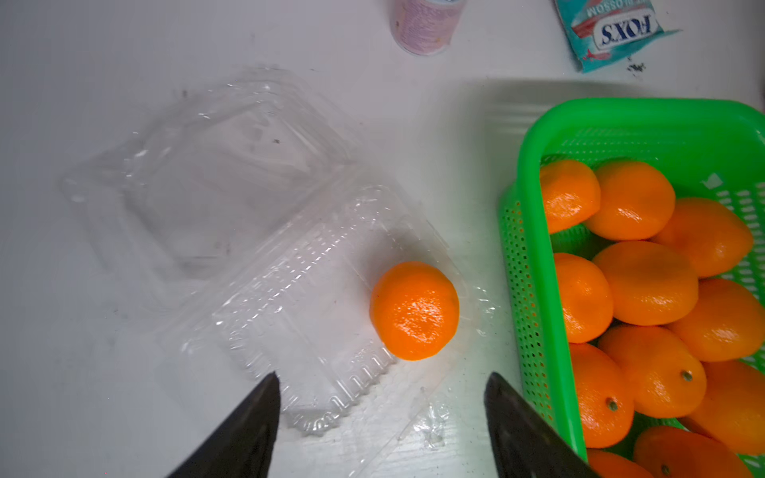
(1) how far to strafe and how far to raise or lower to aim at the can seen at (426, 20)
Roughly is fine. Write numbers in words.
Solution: five centimetres to the right, fourteen centimetres up
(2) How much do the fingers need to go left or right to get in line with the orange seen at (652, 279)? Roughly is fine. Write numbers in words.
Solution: twenty-three centimetres to the right
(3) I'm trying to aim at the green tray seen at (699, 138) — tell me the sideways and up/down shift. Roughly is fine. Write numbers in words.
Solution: thirty centimetres to the right, five centimetres up
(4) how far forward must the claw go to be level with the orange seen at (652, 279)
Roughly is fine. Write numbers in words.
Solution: twelve centimetres
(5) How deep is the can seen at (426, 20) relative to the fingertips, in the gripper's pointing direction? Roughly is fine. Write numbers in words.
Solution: twenty-seven centimetres
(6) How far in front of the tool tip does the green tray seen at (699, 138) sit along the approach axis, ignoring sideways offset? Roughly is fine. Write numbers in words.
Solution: twenty centimetres
